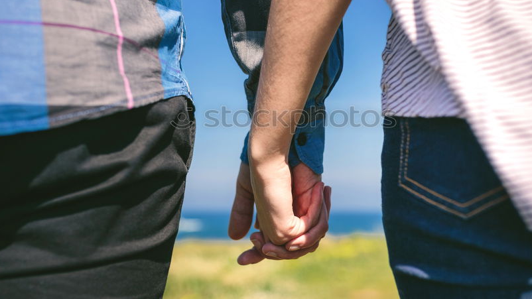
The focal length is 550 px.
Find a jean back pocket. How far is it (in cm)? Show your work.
Position in the image: (446, 167)
Edges: (400, 123), (491, 207)
Size in pixels = sqrt((491 - 400)**2 + (207 - 123)**2) = 124 px
Physical size ~ 16.0 cm
Distance from the camera = focal length * physical size / size in pixels = 550 * 16.0 / 124 = 71.0 cm
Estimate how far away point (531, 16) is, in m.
0.661
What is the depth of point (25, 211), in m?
0.702
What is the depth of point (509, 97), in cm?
65.8
